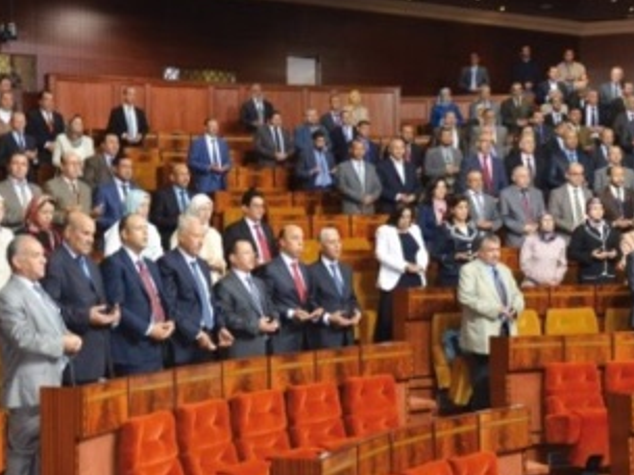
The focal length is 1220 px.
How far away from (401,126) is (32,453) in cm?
686

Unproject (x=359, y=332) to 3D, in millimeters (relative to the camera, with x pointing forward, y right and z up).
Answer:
(6151, 210, -477)

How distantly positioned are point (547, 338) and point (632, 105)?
3695mm

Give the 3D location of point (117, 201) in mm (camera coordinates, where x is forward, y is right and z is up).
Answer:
(5947, -982, 181)

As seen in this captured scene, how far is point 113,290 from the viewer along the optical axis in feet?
13.3

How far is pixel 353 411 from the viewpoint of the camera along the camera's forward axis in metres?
4.40

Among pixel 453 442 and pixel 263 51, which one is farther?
pixel 263 51

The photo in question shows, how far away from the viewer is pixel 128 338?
4144 millimetres

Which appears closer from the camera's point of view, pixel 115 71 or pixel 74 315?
pixel 74 315

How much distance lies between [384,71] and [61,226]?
8.08 metres

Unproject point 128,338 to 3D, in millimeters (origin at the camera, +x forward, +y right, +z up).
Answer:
(4144, -649, -348)

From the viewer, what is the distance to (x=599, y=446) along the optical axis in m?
5.18

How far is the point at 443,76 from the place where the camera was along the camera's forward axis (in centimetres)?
1289

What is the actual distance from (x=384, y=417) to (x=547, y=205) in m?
3.08

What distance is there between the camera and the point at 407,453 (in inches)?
144

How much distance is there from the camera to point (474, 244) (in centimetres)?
617

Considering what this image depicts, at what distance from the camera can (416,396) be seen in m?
5.83

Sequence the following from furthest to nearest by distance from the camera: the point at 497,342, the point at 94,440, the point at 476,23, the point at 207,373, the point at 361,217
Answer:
the point at 476,23, the point at 361,217, the point at 497,342, the point at 207,373, the point at 94,440

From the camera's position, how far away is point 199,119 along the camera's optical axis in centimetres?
915

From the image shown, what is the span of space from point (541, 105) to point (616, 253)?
2877 mm

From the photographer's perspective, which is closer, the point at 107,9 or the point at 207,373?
the point at 207,373

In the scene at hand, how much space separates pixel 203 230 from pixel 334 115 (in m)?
3.77

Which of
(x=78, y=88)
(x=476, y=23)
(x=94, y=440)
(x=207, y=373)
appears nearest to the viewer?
(x=94, y=440)
